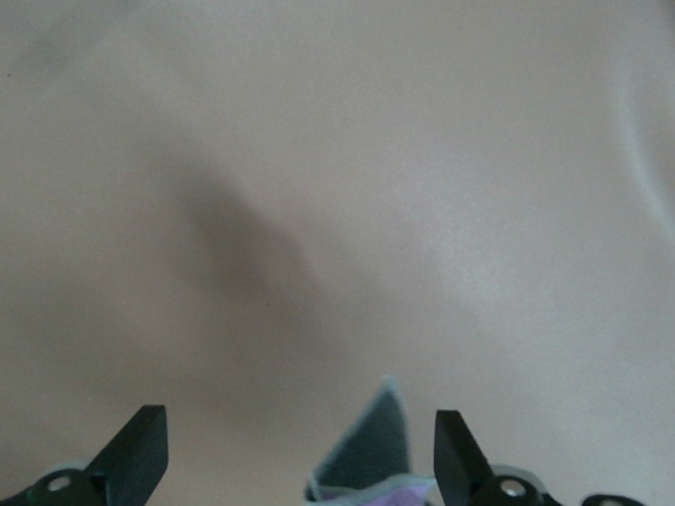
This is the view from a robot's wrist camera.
### How much farther than the spot at pixel column 316, row 500 is the spot at pixel column 250, row 177 from the camera? No need to be exact.
Around 0.21 m

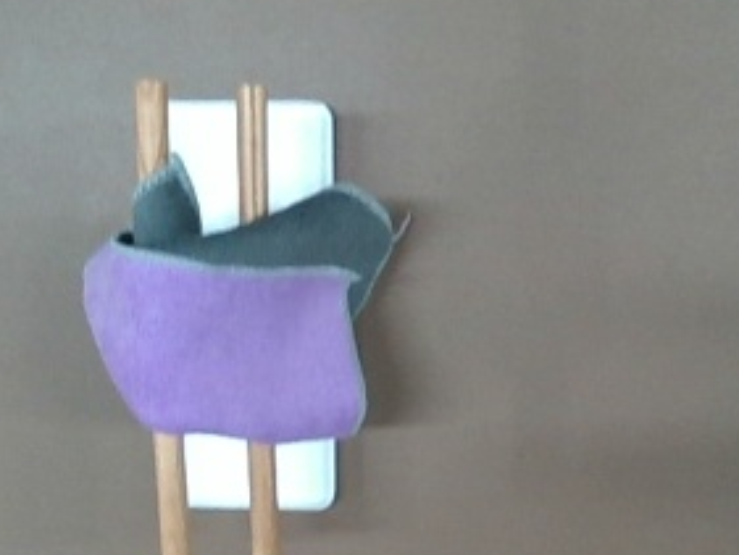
### How much farther than the spot at pixel column 216, row 345 is the spot at pixel column 514, row 161 from the camera? No need to be exact.
Around 0.11 m

